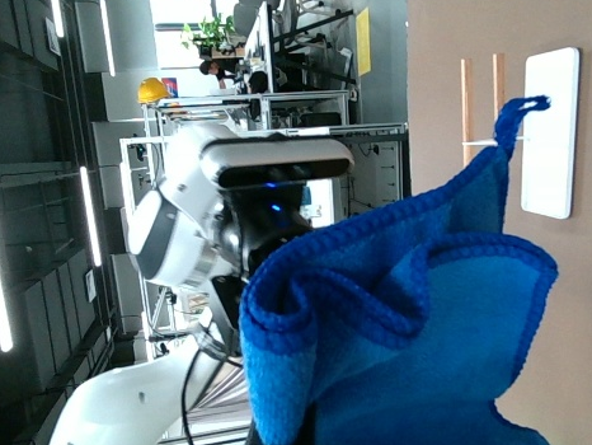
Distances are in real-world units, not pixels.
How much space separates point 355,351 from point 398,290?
0.065 feet

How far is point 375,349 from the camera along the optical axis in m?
0.126

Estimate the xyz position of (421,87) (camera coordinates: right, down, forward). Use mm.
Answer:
(307, -330, 1206)

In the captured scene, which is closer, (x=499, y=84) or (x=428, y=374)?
(x=428, y=374)

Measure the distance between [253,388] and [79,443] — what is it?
418 millimetres

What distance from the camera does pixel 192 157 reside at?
34.5cm

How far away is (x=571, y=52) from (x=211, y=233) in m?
0.609

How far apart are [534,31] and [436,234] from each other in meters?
0.772

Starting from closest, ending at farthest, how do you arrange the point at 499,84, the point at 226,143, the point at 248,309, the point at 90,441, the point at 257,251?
the point at 248,309, the point at 257,251, the point at 226,143, the point at 90,441, the point at 499,84

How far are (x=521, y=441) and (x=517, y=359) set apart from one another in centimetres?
2.7

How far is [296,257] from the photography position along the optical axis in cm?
12.4

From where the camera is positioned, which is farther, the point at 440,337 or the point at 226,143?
the point at 226,143

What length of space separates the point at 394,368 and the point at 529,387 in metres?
0.841

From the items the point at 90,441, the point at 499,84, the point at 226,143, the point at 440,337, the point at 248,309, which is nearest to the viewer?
the point at 248,309

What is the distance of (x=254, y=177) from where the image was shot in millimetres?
311

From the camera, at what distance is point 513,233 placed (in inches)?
33.92

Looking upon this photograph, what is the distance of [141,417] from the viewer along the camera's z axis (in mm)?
466

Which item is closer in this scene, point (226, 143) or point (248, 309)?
point (248, 309)

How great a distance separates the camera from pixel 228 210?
331 millimetres

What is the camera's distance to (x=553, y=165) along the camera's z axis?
2.397 feet

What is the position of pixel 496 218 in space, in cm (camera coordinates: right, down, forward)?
(6.6, -0.1, 15.9)

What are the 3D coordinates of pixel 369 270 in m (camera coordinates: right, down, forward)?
(0.020, 0.013, 0.134)

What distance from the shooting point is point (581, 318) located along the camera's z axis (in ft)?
2.306
